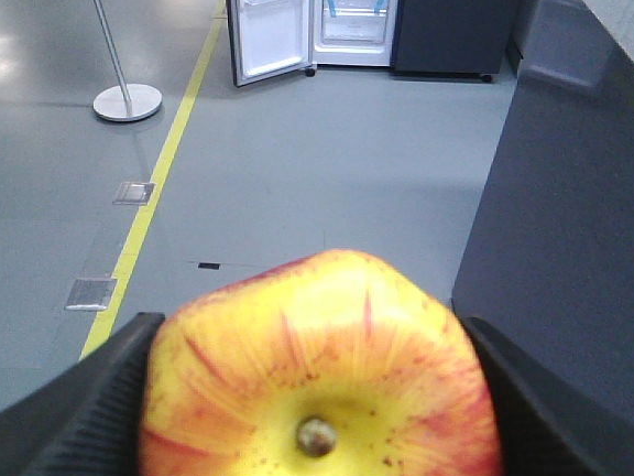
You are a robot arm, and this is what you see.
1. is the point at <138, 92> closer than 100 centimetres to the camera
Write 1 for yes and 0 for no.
0
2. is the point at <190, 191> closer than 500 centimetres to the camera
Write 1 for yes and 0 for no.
1
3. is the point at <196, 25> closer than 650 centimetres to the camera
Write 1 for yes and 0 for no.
1
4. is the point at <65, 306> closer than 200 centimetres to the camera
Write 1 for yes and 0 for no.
1
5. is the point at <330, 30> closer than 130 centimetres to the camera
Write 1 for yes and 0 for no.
0
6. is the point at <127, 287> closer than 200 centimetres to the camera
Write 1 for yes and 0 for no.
1
